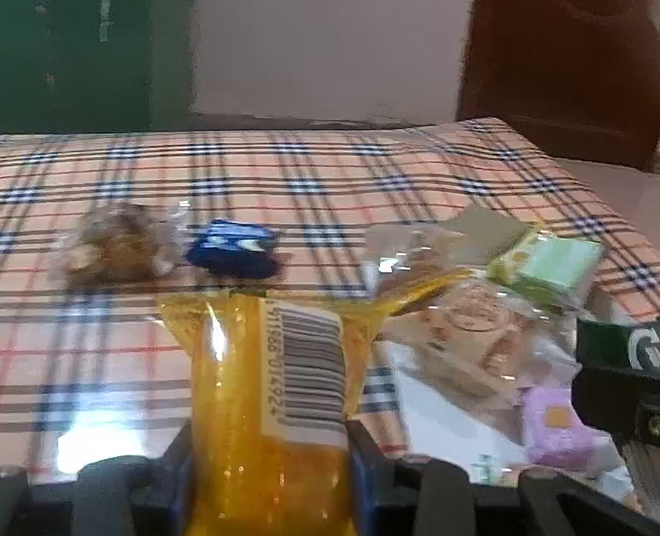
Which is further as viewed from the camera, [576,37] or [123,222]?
[576,37]

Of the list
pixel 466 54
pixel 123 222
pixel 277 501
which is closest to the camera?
pixel 277 501

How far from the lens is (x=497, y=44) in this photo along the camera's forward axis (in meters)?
1.716

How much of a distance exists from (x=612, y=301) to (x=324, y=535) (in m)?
0.353

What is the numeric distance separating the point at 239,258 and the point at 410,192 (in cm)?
24.0

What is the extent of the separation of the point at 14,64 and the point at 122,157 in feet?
1.132

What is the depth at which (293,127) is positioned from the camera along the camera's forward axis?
68.97 inches

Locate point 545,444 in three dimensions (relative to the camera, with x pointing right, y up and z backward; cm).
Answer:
(12.0, -9.5, -28.9)

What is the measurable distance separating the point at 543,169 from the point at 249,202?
0.392 m

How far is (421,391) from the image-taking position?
349 mm

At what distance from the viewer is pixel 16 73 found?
29.88 inches

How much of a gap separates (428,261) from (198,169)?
1.022 ft

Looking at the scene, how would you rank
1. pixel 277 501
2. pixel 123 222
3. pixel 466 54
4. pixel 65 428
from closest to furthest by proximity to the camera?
pixel 277 501 < pixel 65 428 < pixel 123 222 < pixel 466 54

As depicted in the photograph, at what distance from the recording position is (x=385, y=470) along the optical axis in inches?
4.27

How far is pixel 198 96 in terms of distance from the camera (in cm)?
164.6

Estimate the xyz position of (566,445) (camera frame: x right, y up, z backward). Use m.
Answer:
(0.131, -0.095, -0.285)

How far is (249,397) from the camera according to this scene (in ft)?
0.406

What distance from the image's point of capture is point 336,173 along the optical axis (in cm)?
62.4

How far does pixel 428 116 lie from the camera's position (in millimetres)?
1826

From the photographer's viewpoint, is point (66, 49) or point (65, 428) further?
point (66, 49)

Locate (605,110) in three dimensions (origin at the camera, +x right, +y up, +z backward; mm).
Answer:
(1026, 590, -1893)

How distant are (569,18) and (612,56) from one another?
0.236 meters

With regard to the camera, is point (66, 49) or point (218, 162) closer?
point (218, 162)
